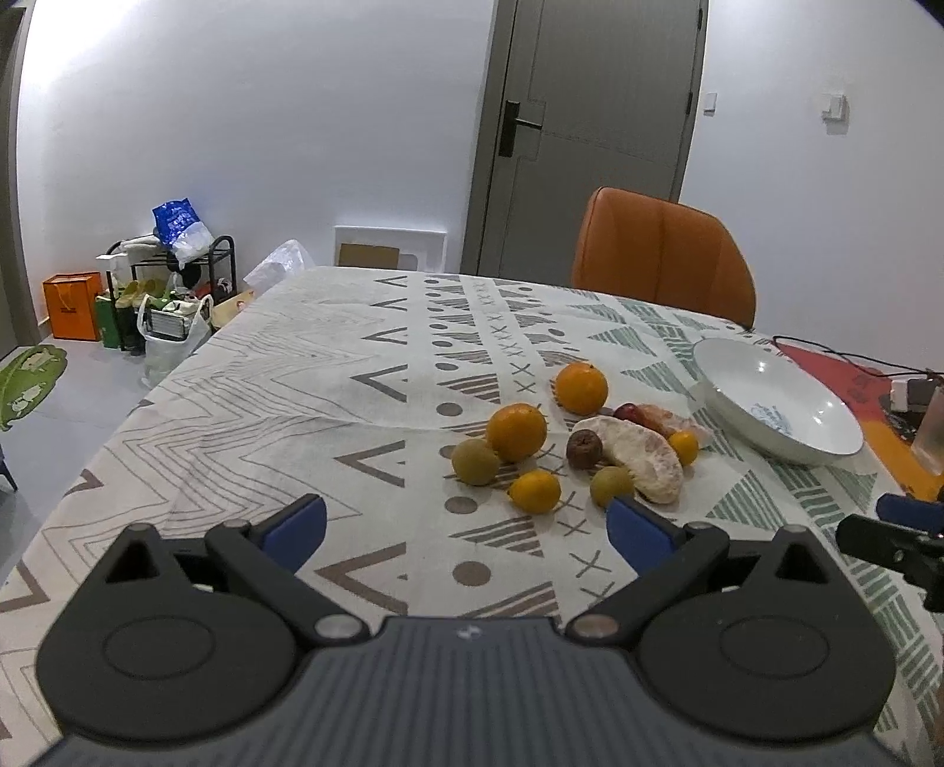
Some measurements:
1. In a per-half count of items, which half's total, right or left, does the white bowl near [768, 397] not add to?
left
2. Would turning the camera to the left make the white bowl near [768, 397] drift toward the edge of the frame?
yes
